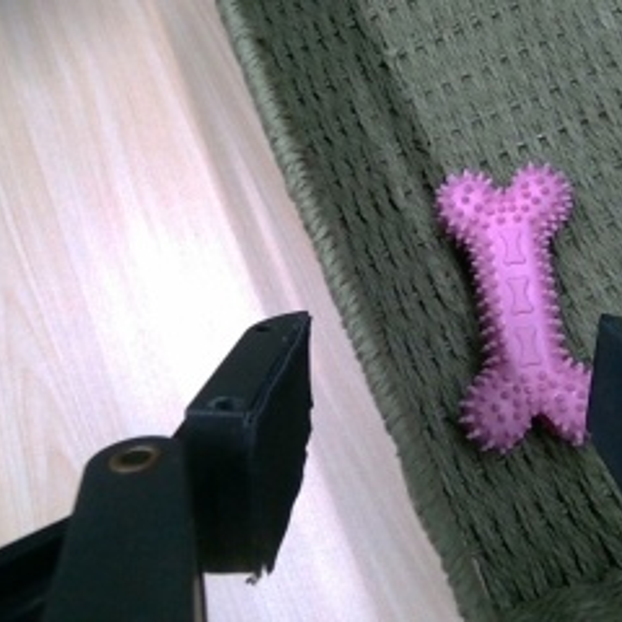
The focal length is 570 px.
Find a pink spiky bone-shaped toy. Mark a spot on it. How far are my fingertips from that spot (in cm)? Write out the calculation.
Where the fingertips would meet: pixel (440, 343), depth ≈ 11.2 cm
Pink spiky bone-shaped toy: pixel (519, 304), depth ≈ 22.3 cm
Ahead = object depth − fingertip depth = 22.3 − 11.2 = 11.1 cm
Right of the fingertips ≈ 4.0 cm
Down from the fingertips ≈ -0.9 cm
Straight-line distance = √(ahead² + right² + down²) = √(11.1² + 4.0² + (-0.9)²) = 11.8 cm
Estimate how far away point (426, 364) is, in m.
0.248
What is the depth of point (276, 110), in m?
0.152
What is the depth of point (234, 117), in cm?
29.5
